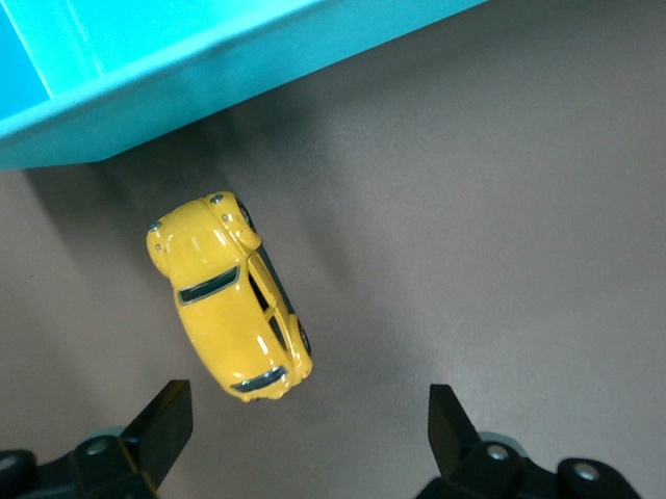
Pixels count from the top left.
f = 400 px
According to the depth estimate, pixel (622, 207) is 20.9 cm from the camera.
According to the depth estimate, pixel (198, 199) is 19.2 cm from the camera.
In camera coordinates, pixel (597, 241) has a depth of 21.2 cm.
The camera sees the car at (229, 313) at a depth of 17.5 cm.
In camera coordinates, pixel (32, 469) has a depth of 10.1 cm.
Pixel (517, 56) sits 19.2 cm from the camera.
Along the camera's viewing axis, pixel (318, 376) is 21.9 cm out.
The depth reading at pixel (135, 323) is 20.9 cm.
